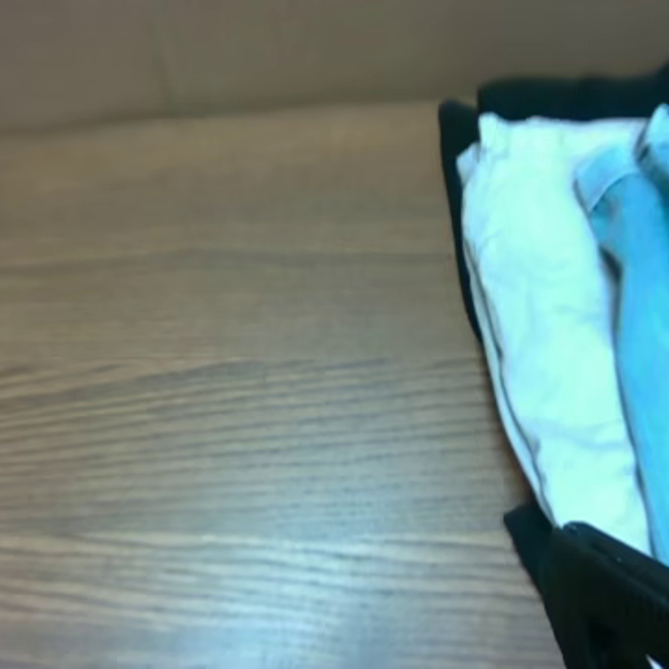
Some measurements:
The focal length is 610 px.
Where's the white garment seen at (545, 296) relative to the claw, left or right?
Right.
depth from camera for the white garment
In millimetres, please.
Around 380 mm.
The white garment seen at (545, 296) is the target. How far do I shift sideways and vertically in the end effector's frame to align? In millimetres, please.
Right by 178 mm / down by 66 mm.
